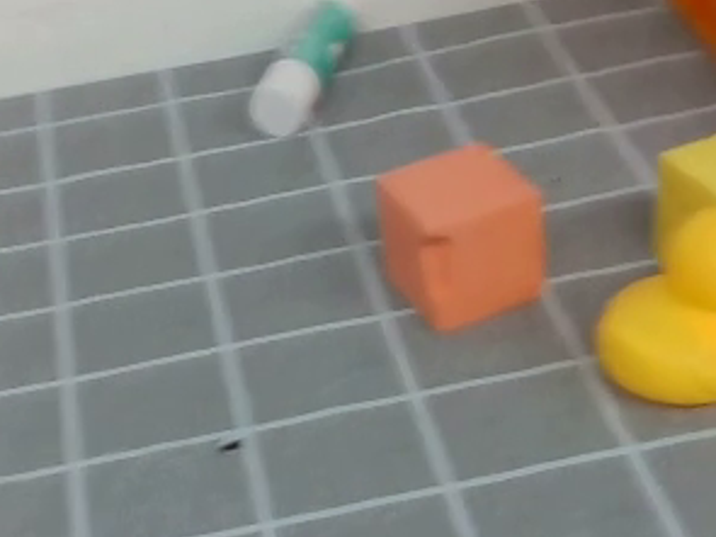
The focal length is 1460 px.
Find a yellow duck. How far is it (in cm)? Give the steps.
Pixel: (692, 334)
Edges: (691, 217), (691, 404)
Size in pixels = 404 - 217 = 187 px
True size: about 4.8 cm
Distance = focal length * true size / size in pixels = 1460 * 4.8 / 187 = 37.5 cm
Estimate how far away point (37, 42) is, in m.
0.568
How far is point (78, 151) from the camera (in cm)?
53.7
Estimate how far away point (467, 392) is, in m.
0.406
